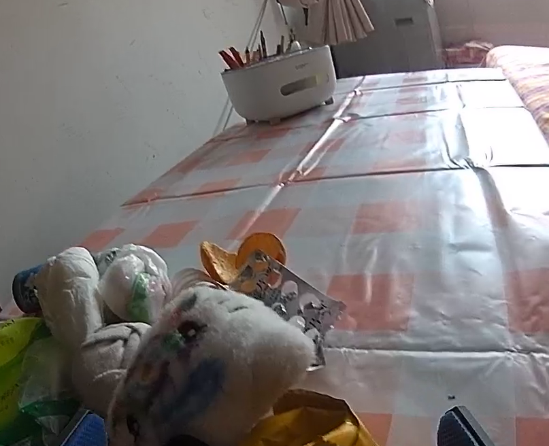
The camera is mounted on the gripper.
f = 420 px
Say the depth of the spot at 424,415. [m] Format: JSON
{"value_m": 0.163}
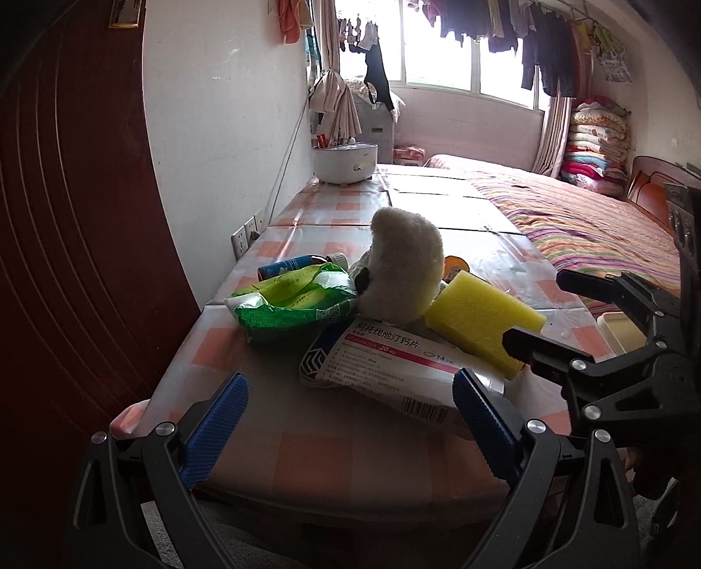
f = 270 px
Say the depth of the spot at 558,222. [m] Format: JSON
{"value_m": 0.562}
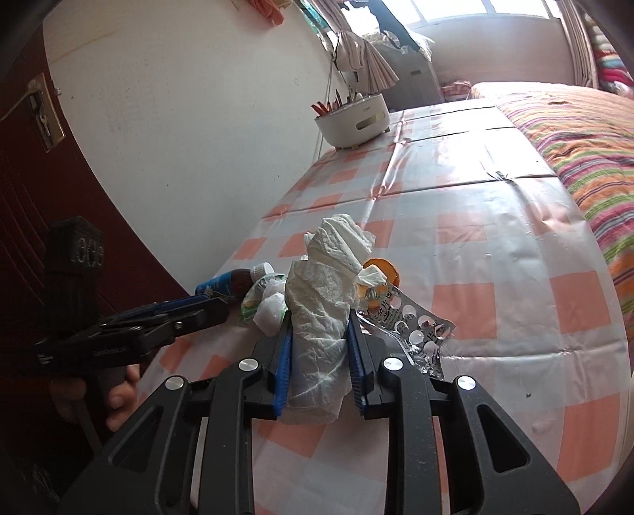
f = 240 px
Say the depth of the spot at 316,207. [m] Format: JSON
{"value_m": 0.435}
